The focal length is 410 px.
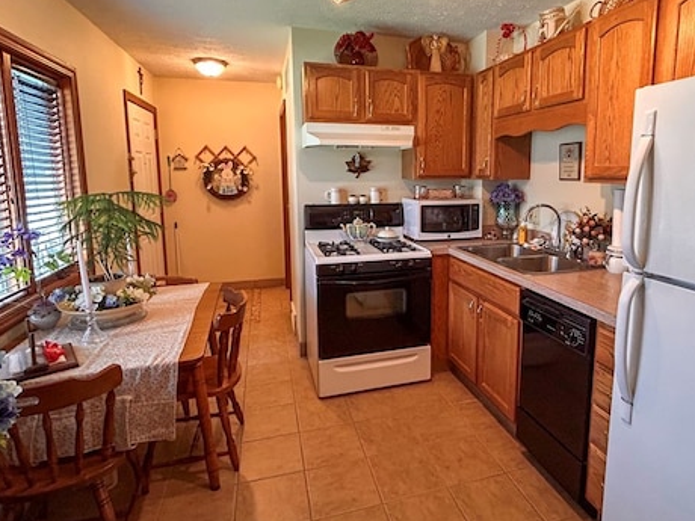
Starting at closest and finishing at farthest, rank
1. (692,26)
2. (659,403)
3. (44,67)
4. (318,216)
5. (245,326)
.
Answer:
1. (659,403)
2. (692,26)
3. (44,67)
4. (318,216)
5. (245,326)

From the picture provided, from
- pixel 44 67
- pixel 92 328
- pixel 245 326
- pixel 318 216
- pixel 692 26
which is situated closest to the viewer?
pixel 692 26

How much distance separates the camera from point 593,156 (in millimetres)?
1852

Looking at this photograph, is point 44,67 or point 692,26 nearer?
point 692,26

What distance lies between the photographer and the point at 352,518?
1.84m

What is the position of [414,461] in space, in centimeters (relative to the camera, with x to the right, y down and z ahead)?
(36, 101, 214)

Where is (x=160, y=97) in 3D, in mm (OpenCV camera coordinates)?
(-2012, -1805, 4563)

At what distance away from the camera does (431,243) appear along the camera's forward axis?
289 cm

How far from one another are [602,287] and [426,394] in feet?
4.54

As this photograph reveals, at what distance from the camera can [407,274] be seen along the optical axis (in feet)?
8.60

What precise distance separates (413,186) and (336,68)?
111 cm

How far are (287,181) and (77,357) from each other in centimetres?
279

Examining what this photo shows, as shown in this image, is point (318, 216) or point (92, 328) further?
point (318, 216)

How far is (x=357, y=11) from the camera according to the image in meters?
2.54

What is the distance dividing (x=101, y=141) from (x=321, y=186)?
161 cm

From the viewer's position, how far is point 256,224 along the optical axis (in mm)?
5053

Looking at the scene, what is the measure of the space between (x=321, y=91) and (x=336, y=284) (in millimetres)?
1342

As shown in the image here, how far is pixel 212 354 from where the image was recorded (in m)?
2.34

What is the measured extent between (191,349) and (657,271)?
1664 mm

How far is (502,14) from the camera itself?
8.16ft

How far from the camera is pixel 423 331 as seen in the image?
2.76 meters

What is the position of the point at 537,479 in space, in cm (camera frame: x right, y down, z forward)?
(92, 104, 196)

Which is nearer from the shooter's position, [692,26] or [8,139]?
[692,26]
